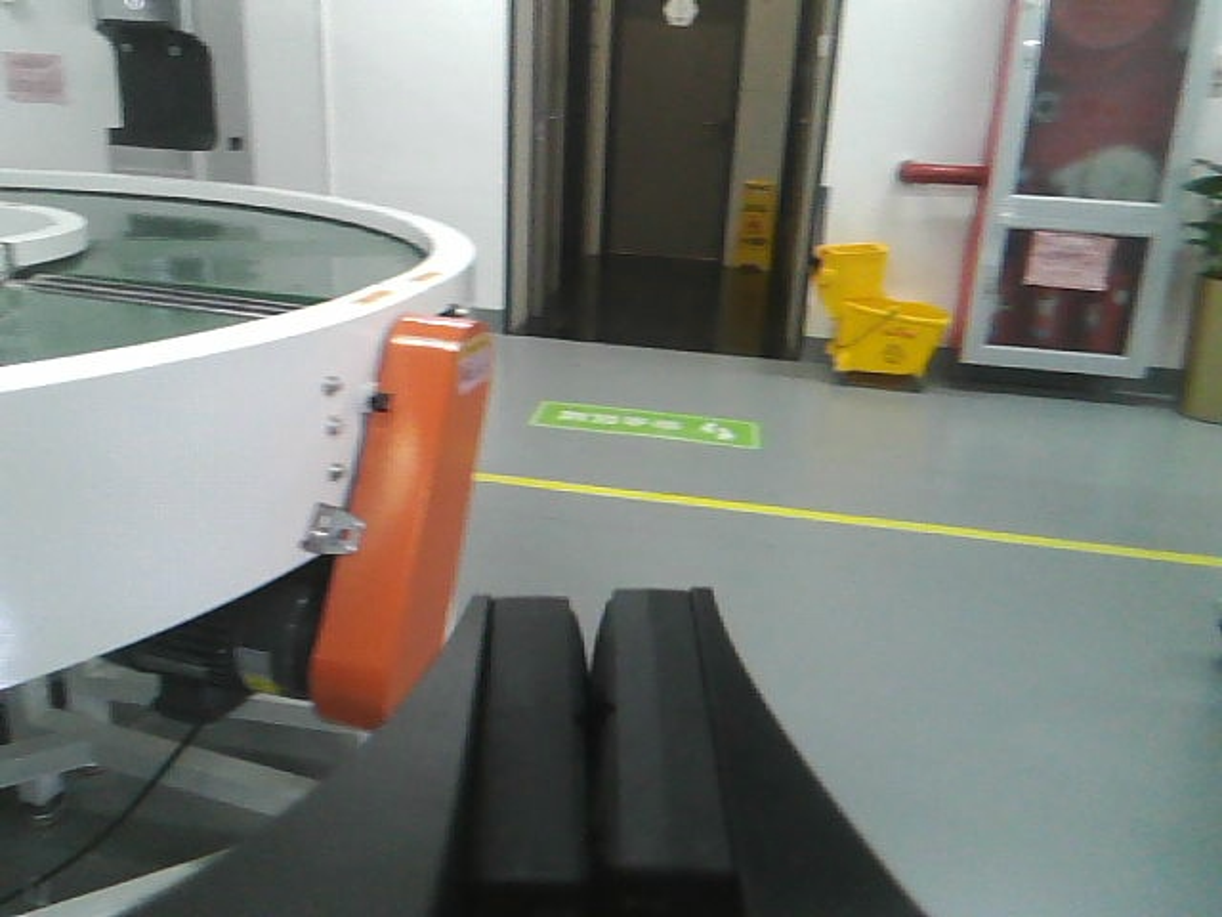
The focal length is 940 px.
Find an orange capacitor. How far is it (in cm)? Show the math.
Pixel: (388, 600)
Endpoints: (360, 724), (453, 320)
Apparent size = sqrt((453 - 360)**2 + (724 - 320)**2) = 415 px
Actual size ~ 40.6 cm
Depth = focal length * actual size / apparent size = 940 * 40.6 / 415 = 92.0 cm
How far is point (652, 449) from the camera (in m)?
2.930
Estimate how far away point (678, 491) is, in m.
2.618
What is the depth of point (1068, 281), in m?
3.621
